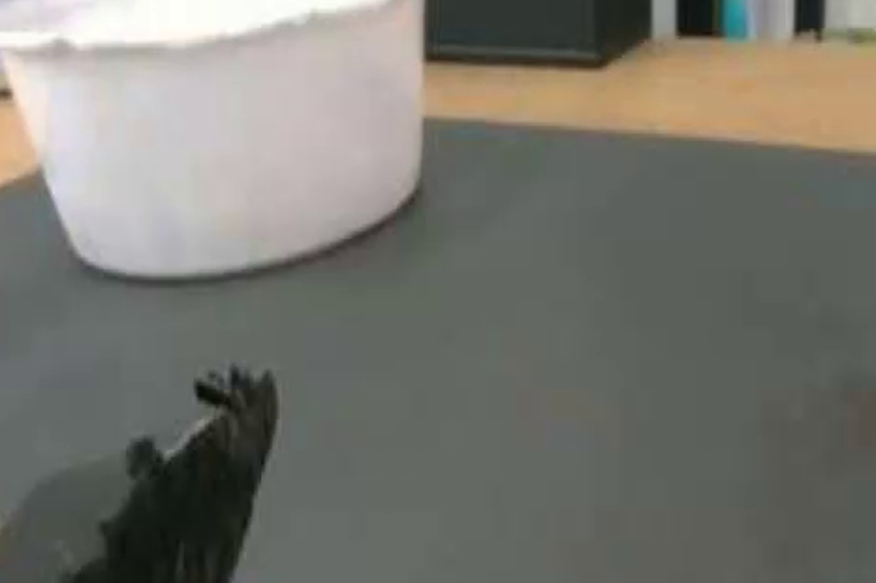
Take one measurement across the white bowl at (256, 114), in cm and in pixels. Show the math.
True size ≈ 18.6 cm
Edge pixels: (30, 138), (419, 97)
Apparent size = √((419 - 30)² + (138 - 97)²) = 391 px
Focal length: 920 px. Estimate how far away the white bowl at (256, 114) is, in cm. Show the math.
Depth = focal length · true size / apparent size = 920 · 18.6 / 391 = 43.8 cm
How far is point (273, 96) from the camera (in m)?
0.416
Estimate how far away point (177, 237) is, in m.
0.437
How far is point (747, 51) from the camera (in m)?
0.763
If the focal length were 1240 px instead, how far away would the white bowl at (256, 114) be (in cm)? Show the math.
Depth = focal length · true size / apparent size = 1240 · 18.6 / 391 = 59.0 cm
